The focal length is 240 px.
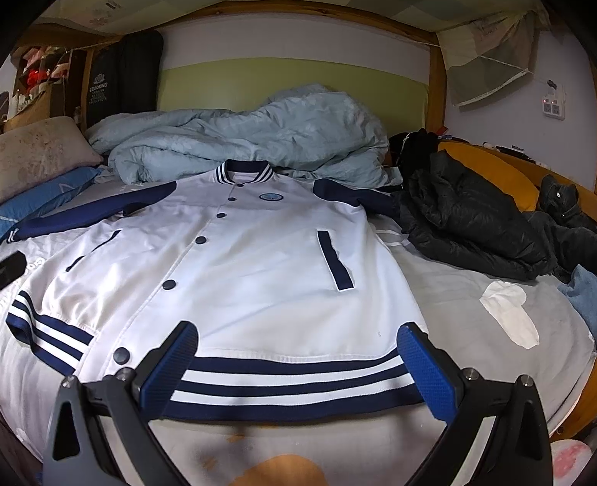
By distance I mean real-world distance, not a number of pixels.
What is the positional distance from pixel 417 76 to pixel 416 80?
25 mm

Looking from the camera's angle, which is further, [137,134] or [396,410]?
[137,134]

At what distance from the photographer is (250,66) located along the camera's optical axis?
876 millimetres

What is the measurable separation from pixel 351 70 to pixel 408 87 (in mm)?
316

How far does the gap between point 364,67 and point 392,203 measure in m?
0.931

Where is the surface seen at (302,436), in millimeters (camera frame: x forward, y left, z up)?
(125, -3, -135)

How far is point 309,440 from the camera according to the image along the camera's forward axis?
0.122 meters

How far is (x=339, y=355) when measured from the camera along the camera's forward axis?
0.579 feet

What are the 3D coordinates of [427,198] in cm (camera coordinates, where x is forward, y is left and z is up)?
(31.9, -19.7, 7.0)

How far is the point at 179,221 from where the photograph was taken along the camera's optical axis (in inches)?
16.62

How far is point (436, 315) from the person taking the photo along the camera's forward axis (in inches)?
8.54

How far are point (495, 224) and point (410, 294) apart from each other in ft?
0.625

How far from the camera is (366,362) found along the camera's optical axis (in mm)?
170

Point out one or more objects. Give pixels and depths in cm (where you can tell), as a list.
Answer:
- white cloth scrap [509,314]
- rumpled pale-blue duvet [242,137]: 76.6 cm
- hem [292,380]: 15.5 cm
- black puffer jacket [473,226]: 26.9 cm

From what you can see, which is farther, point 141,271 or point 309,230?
point 309,230

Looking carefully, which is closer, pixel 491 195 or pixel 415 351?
pixel 415 351

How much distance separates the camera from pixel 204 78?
0.876 meters

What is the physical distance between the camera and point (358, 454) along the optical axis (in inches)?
4.27
